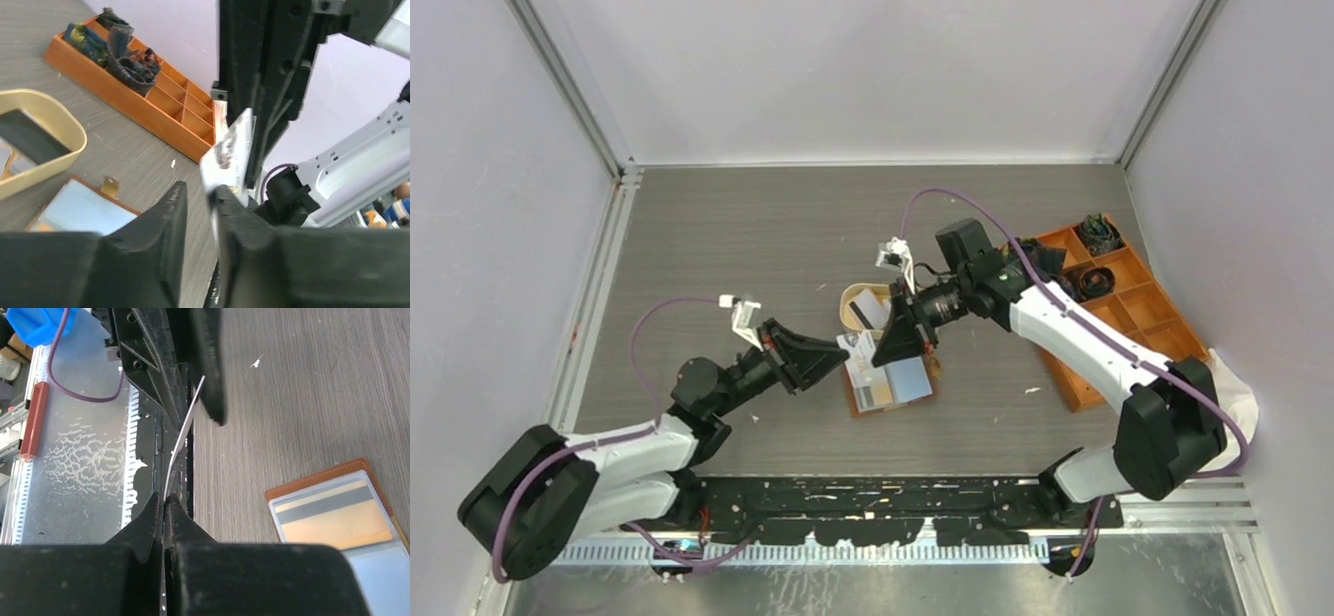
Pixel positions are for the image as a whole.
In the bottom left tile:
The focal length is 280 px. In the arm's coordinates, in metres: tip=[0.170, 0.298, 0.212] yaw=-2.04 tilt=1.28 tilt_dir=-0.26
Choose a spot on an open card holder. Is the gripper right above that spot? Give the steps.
Open card holder: pixel (311, 481)
Going straight down, the gripper lands at: (273, 531)
Offset right in the image ≈ 0.047 m
Offset up in the image ≈ 0.046 m
Image right, in the arm's axes = (cos(yaw), sin(yaw)) = (cos(-2.04), sin(-2.04)) = (-0.452, -0.892)
Image up, in the arm's axes = (-sin(yaw), cos(yaw)) = (0.892, -0.452)
Move = offset right * image right + offset up * image up = 0.047 * (-0.452, -0.892) + 0.046 * (0.892, -0.452) = (0.020, -0.063) m
Goal = tip + move = (0.170, 0.298) + (0.020, -0.063) = (0.190, 0.235) m
Length of the move = sqrt(0.020^2 + (-0.063)^2) = 0.066 m
Lined up (within 0.02 m)? 0.066 >= 0.02, so no
